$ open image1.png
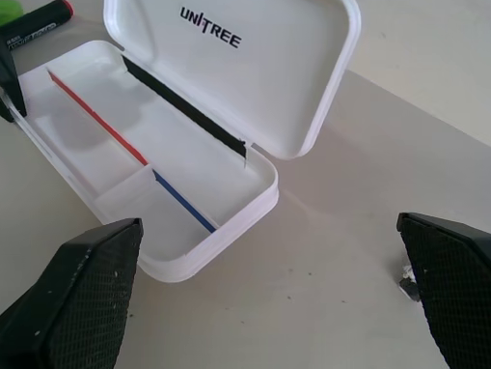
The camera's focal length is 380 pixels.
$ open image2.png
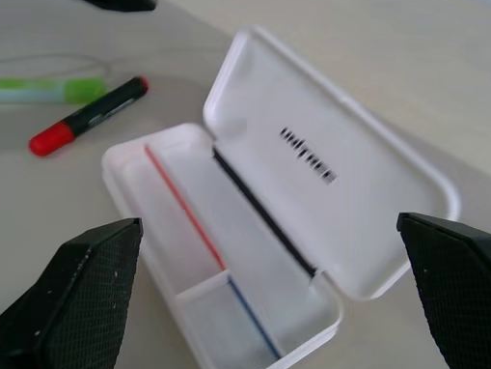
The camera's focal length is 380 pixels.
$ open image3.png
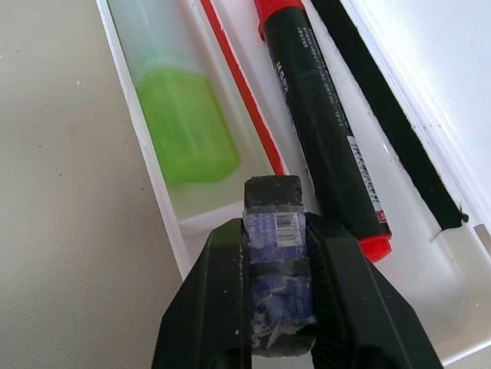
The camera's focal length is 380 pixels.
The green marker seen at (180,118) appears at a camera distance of 0.11 meters.
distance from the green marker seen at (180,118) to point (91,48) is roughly 0.05 meters
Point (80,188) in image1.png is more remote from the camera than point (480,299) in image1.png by 0.17 meters.
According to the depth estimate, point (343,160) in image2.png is 0.21 meters from the camera.
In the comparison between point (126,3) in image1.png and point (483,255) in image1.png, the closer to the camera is point (483,255) in image1.png.
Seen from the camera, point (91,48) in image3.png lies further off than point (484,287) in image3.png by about 0.03 meters.
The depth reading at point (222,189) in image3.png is 0.12 meters.
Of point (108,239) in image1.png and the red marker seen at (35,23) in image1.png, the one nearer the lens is point (108,239) in image1.png.
